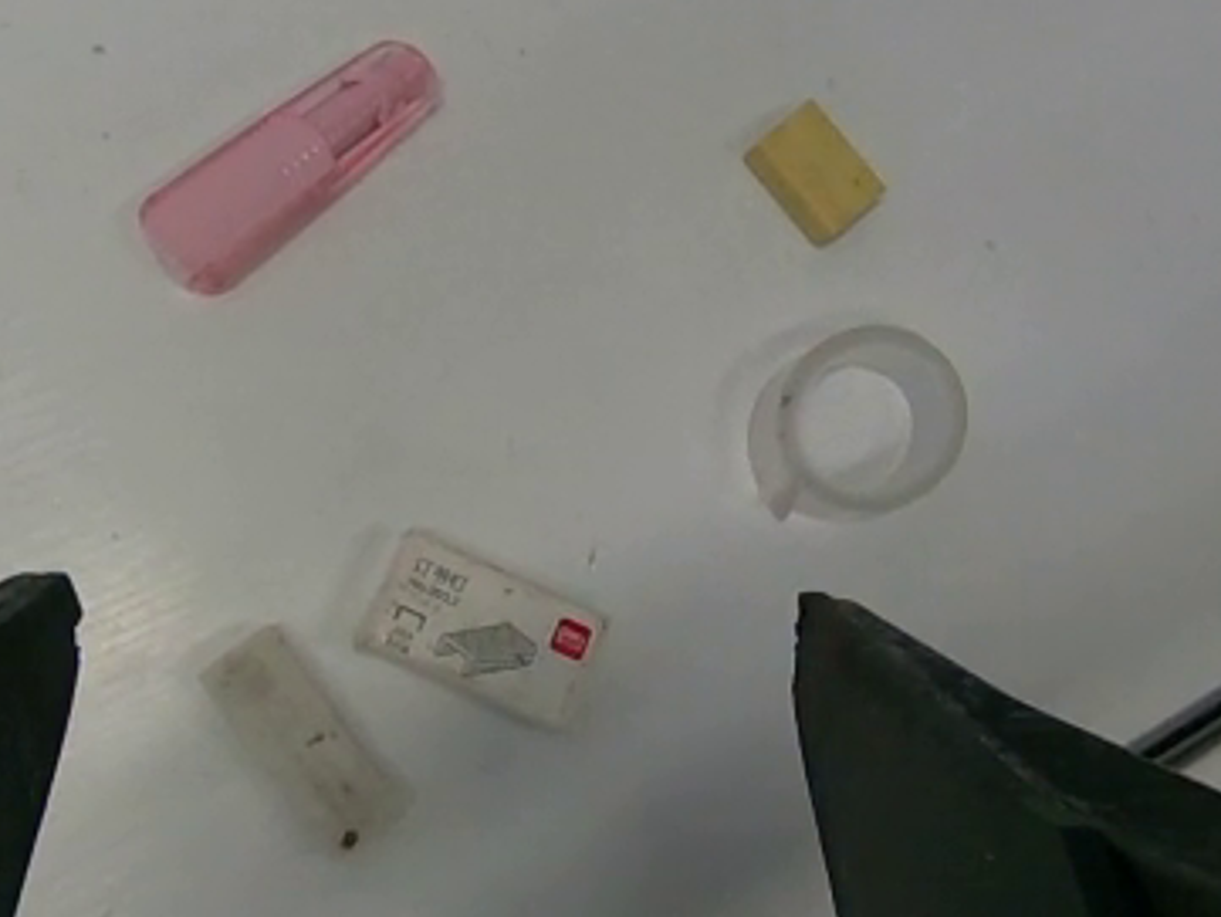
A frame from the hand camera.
Give an estimate of the overall length of the white eraser near (454, 617). Use centimetres. No need to be exact.
Approx. 5 cm.
Does the pink marker measure less than 6 cm from side to side?
Yep.
What would a ruler say the pink marker is, lengthwise in centimetres? No need to be exact.
Approx. 9 cm.
How wide is the white eraser near (454, 617), so I know how far to open the claw in centimetres? No need to be exact.
Approx. 3 cm.
camera to the white eraser near (454, 617) distance pls
Use centimetres. No need to be exact.
Approx. 31 cm.
Q: distance between the white eraser near (454, 617) and the pink marker near (235, 204) in centimetres? No need to be exact.
Approx. 11 cm.
